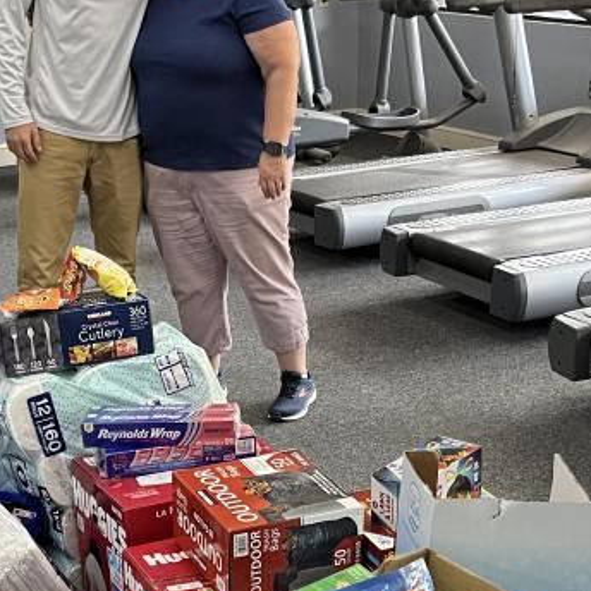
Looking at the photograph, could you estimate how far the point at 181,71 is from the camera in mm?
3695

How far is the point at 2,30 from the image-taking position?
3.79 meters

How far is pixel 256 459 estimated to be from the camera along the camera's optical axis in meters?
2.63

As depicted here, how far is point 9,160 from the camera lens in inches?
323

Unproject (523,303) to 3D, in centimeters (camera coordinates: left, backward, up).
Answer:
(-80, -470, -3)

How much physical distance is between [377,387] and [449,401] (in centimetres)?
26

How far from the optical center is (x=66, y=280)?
338 centimetres

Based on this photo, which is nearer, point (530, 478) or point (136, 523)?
point (136, 523)

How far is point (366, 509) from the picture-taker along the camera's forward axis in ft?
8.19

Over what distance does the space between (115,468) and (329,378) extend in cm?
182

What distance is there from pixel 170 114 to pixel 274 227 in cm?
44

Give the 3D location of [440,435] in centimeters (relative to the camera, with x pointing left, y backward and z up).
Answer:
(-44, -396, -42)

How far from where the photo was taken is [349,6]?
9.03m

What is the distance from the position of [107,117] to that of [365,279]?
209 centimetres

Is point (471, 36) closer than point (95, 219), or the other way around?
point (95, 219)

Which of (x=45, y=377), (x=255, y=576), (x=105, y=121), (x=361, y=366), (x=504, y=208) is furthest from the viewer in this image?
(x=504, y=208)

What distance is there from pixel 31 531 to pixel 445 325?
7.92 feet

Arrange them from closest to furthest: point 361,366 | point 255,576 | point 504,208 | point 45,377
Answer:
1. point 255,576
2. point 45,377
3. point 361,366
4. point 504,208

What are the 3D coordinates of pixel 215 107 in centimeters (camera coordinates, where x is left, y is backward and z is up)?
(22, -370, 51)

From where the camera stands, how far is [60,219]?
388cm

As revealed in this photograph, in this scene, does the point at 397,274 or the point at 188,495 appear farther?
the point at 397,274

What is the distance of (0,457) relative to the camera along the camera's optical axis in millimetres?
3154

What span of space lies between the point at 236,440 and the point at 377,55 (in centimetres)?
633
